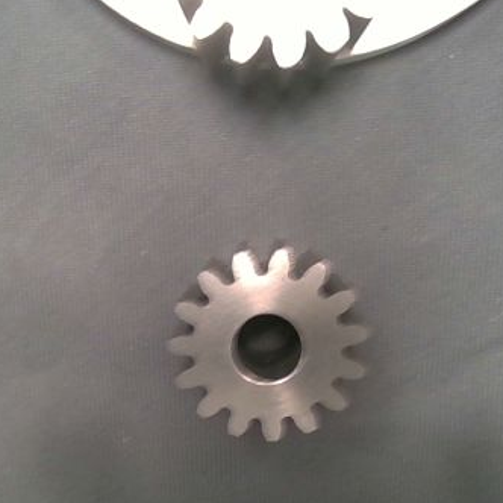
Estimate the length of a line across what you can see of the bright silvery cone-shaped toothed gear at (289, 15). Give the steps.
Actual size ≈ 3.1 cm
Endpoints: (191, 15), (373, 15)
Apparent size = 373 - 191 = 182 px
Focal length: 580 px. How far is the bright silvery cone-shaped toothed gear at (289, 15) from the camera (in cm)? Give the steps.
Distance = focal length * actual size / apparent size = 580 * 3.1 / 182 = 9.9 cm
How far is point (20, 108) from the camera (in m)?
0.14
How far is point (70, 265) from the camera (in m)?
0.15
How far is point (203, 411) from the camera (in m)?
0.13
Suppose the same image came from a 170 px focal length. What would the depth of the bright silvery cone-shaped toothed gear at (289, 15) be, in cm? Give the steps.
Distance = focal length * actual size / apparent size = 170 * 3.1 / 182 = 2.9 cm
